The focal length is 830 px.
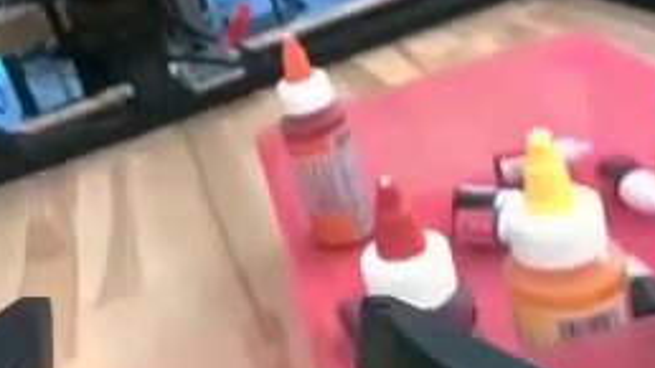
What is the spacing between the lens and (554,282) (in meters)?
0.26

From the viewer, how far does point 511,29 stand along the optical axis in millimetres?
722

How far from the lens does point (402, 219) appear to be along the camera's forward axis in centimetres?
26.1

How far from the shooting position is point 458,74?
48.8 centimetres

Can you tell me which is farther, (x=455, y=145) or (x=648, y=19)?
(x=648, y=19)

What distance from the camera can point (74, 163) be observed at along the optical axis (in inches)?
28.32

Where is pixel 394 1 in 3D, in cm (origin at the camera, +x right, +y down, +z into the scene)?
(5.9, -17.5, 82.9)

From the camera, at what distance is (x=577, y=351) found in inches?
10.19

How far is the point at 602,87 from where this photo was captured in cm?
47.4

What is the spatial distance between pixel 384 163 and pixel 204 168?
18.4 cm

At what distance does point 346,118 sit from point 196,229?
12.8 centimetres

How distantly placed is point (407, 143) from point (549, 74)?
8.4 cm

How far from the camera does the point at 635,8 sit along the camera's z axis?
0.69 metres

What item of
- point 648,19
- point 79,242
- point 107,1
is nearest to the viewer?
point 107,1

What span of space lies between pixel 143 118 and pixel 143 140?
0.083ft

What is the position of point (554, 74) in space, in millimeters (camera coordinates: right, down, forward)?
(121, -60, 494)

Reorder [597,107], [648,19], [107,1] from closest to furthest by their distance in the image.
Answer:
[107,1], [597,107], [648,19]

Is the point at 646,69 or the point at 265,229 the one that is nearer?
the point at 646,69

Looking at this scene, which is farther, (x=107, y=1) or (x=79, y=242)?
(x=79, y=242)

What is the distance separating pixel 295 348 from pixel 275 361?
12 mm

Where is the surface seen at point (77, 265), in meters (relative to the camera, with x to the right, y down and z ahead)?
(-0.167, 0.055, 0.536)

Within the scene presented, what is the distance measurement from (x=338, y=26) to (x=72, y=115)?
26.6cm

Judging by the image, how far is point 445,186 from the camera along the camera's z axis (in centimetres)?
50.8
